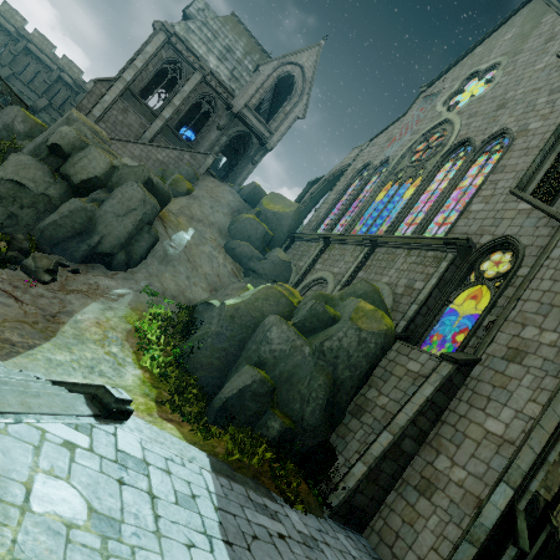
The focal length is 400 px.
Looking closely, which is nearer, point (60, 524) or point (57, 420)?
point (60, 524)

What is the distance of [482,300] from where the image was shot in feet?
55.1

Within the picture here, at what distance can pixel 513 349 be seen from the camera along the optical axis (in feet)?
37.1

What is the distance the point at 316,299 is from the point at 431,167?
11.5 metres

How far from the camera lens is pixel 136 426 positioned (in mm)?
7887

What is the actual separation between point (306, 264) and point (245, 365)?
12562 mm

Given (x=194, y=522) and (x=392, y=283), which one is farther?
(x=392, y=283)

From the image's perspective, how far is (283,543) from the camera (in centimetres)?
711

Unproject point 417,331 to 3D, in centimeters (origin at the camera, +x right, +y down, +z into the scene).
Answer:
(524, 200, 1473)

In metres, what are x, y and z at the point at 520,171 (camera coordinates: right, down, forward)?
(9.99, -4.44, 16.50)

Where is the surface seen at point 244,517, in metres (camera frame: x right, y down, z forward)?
(-0.67, 4.49, 7.14)

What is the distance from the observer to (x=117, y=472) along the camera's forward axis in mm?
5855

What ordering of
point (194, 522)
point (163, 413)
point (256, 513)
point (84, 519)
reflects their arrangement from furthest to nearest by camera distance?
1. point (163, 413)
2. point (256, 513)
3. point (194, 522)
4. point (84, 519)

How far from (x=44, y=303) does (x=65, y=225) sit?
4.75 m

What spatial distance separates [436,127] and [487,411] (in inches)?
783

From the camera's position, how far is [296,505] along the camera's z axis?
30.5 ft

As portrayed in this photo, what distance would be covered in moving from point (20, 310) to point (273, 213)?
19.4m

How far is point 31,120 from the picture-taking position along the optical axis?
971 inches

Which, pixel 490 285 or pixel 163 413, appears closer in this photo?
pixel 163 413

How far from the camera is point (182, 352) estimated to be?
14128 mm

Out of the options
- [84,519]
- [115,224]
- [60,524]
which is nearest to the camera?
[60,524]

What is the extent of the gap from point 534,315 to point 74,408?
12.2 meters

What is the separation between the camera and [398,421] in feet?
37.3
